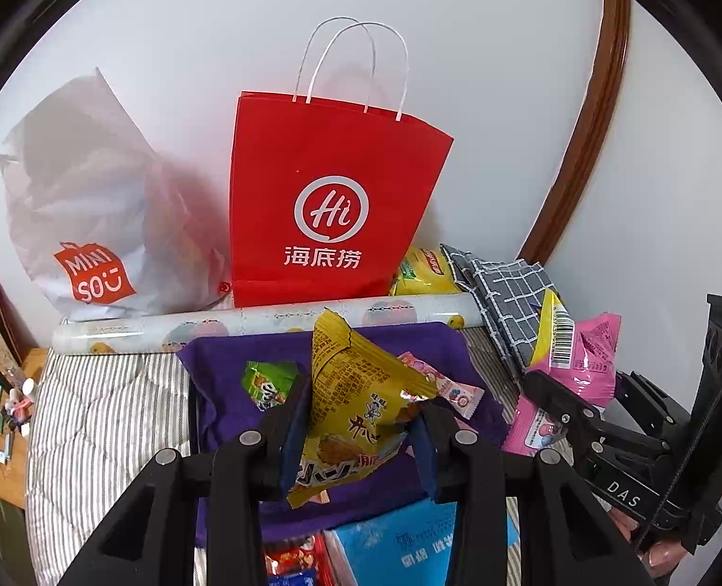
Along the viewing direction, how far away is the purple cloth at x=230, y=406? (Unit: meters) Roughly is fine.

Roughly 0.26 meters.

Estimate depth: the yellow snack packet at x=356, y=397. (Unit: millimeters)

It's roughly 93 millimeters from the lens.

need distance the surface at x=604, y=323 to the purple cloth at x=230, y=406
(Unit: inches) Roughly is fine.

That's roughly 13 inches.

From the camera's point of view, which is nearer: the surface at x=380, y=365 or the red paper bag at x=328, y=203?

the surface at x=380, y=365

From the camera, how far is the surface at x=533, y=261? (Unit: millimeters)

655 millimeters from the camera.

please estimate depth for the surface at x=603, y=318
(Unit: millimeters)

152 millimeters or so.

